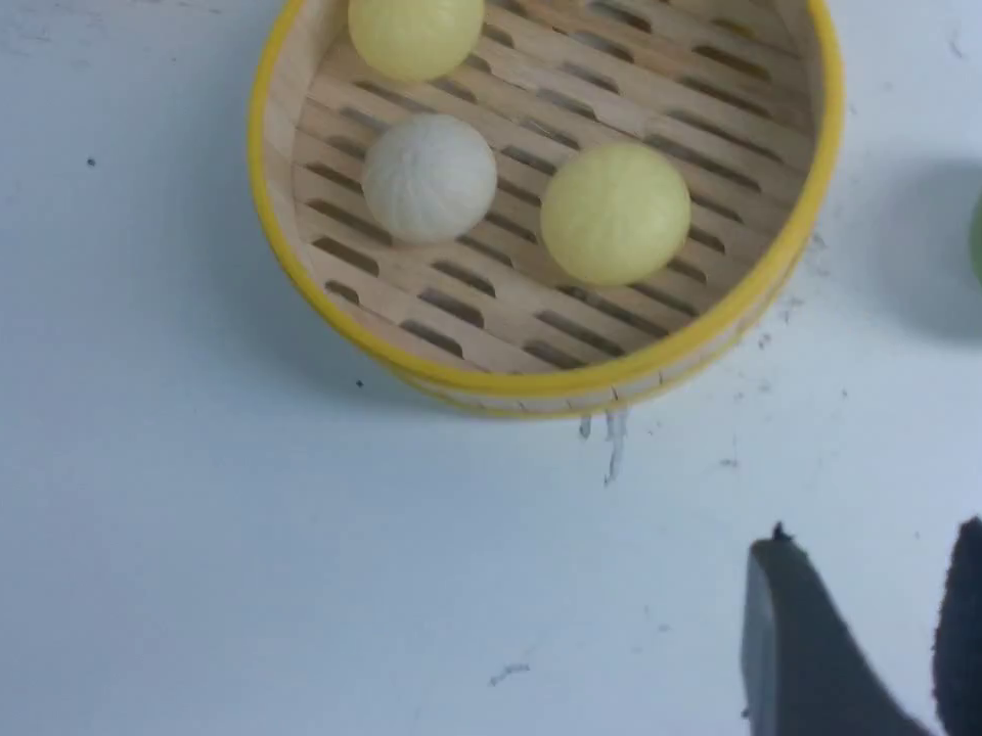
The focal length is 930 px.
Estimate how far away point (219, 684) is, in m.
0.42
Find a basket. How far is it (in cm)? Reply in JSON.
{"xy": [703, 78], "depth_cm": 36.6}
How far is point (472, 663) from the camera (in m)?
0.39
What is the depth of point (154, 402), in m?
0.45
